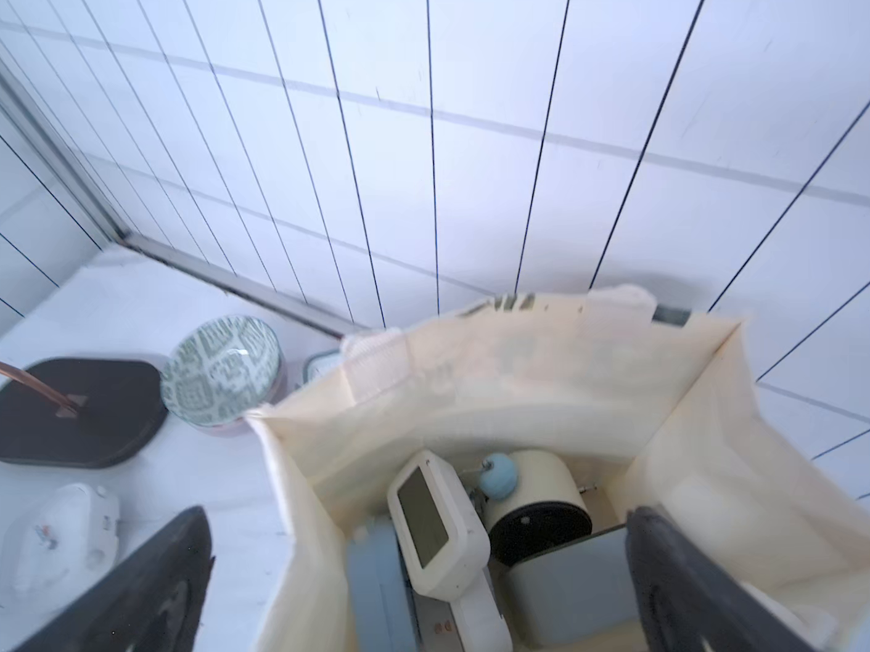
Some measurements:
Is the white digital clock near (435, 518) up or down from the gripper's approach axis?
The gripper should go down.
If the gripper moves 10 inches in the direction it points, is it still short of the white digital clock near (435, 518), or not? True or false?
false
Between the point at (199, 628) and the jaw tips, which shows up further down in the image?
The point at (199, 628) is further down in the image.
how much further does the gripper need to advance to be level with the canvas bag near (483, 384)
The canvas bag near (483, 384): 17.2 centimetres.
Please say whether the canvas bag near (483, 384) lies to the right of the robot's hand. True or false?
true
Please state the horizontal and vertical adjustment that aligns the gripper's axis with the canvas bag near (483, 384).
It's 4.2 centimetres right and 9.7 centimetres down in the gripper's frame.
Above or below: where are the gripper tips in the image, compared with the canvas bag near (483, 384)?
The gripper tips appear below the canvas bag near (483, 384) in the image.
